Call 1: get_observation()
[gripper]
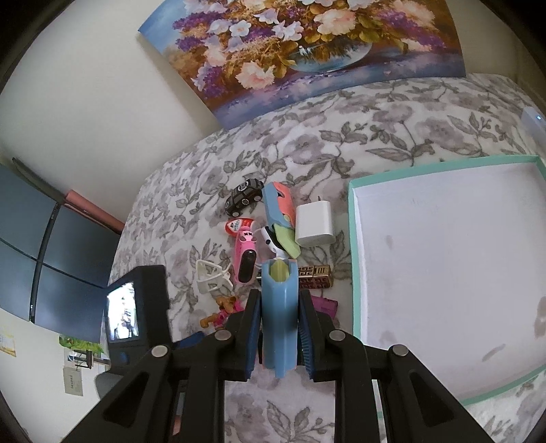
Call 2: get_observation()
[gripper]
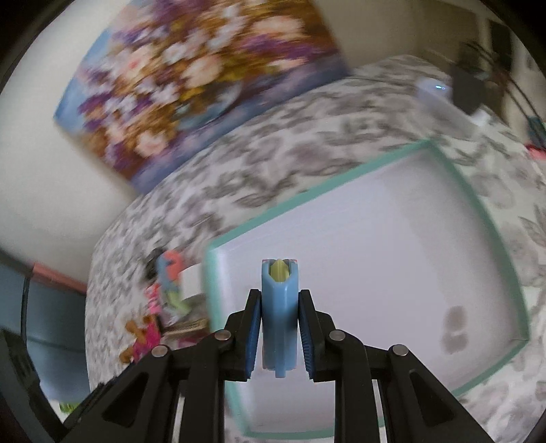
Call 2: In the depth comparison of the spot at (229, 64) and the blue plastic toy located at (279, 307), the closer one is the blue plastic toy located at (279, 307).
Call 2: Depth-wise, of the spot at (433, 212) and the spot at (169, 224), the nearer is the spot at (433, 212).
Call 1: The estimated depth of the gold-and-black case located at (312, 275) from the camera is 202 mm.
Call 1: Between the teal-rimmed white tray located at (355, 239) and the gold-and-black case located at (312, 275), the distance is 54 mm.
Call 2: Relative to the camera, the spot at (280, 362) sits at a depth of 101 mm.
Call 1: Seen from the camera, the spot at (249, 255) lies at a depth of 232 mm.
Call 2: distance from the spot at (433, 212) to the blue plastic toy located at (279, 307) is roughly 178 mm
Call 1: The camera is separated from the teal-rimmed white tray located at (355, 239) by 189 mm.
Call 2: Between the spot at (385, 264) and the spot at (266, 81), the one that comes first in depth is the spot at (385, 264).
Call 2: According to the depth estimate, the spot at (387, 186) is 197 mm from the camera.
